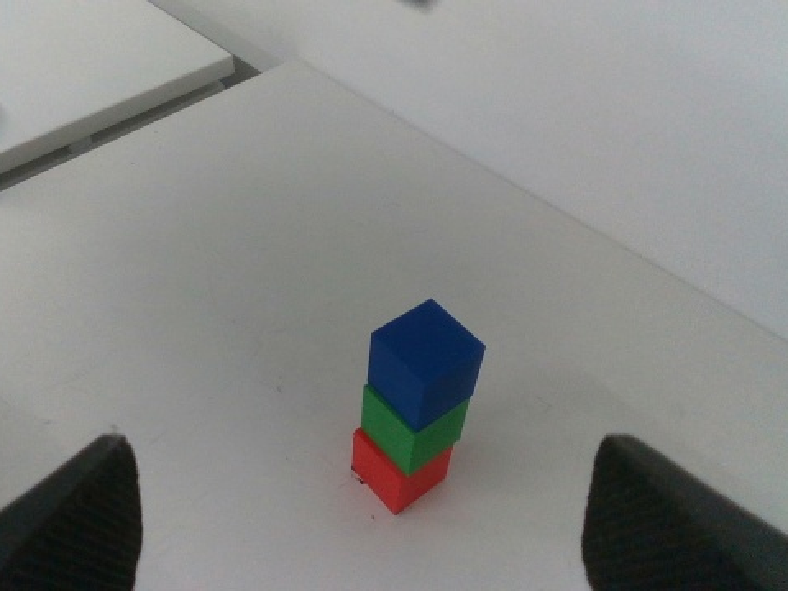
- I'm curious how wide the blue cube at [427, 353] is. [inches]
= 2.6
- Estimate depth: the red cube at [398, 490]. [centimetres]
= 50.9
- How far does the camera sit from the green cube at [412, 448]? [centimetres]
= 46.8
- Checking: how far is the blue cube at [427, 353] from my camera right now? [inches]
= 17.0
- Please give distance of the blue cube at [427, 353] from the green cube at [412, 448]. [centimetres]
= 7.2
